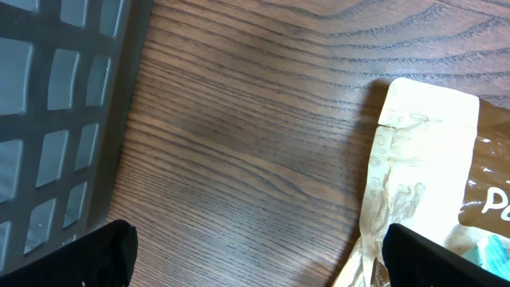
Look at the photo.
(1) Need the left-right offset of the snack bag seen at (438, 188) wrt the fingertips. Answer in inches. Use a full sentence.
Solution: The TCP must translate sideways to align with the snack bag seen at (438, 188), by 3.4 inches to the right.
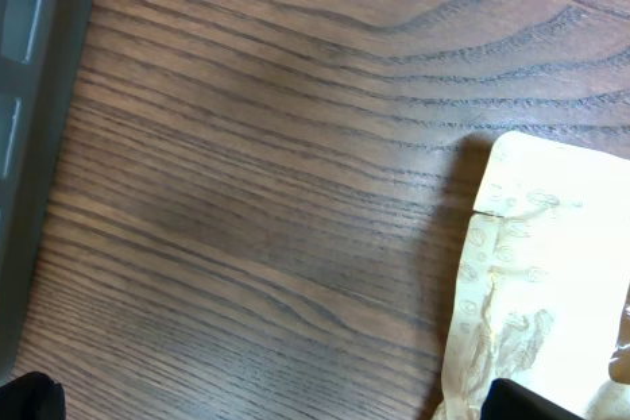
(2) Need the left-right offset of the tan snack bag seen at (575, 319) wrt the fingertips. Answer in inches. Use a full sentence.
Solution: The TCP must translate sideways to align with the tan snack bag seen at (575, 319), by 3.5 inches to the right.
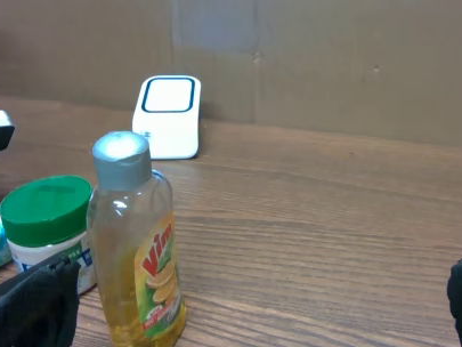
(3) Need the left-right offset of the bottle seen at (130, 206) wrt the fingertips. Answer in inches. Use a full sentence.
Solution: The TCP must translate sideways to align with the bottle seen at (130, 206), by 3.3 inches to the left.
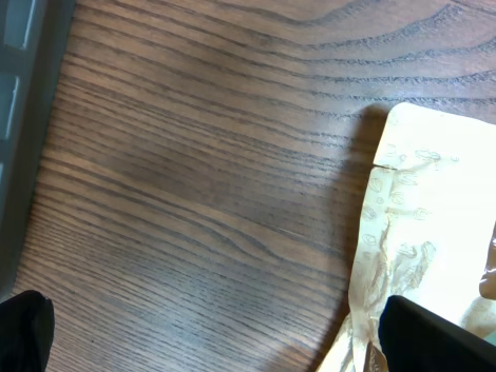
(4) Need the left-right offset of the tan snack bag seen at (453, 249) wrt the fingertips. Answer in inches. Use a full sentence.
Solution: The TCP must translate sideways to align with the tan snack bag seen at (453, 249), by 3.5 inches to the right.
